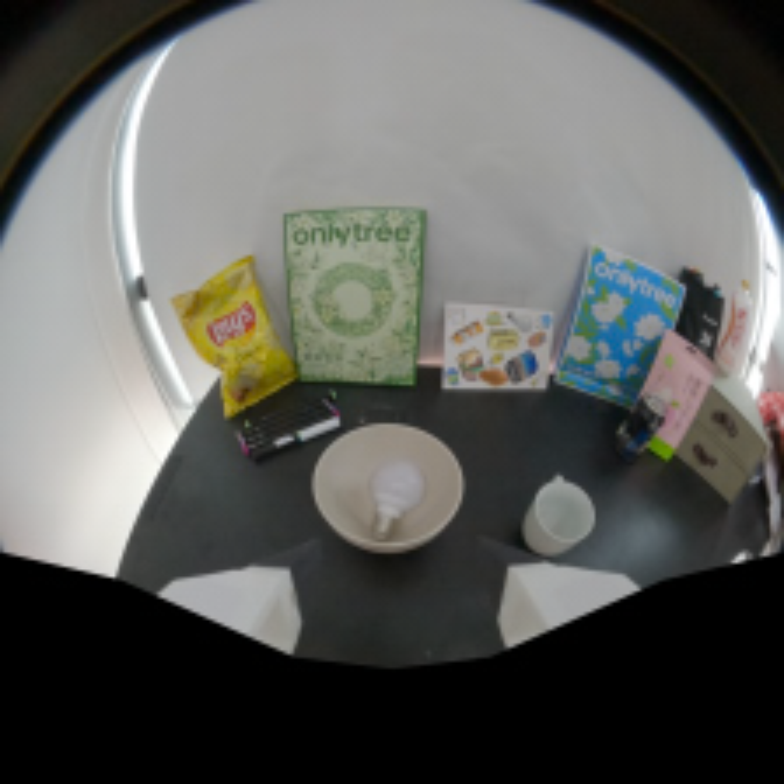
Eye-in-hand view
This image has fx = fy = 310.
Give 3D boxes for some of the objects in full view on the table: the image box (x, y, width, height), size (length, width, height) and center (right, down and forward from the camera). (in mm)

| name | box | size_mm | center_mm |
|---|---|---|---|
| white mug | [522, 476, 73, 80] | [83, 75, 70] | [177, 147, 282] |
| beige bowl | [312, 424, 150, 129] | [143, 142, 70] | [-4, 112, 322] |
| black marker pack | [234, 396, 106, 66] | [157, 82, 17] | [-153, 52, 436] |

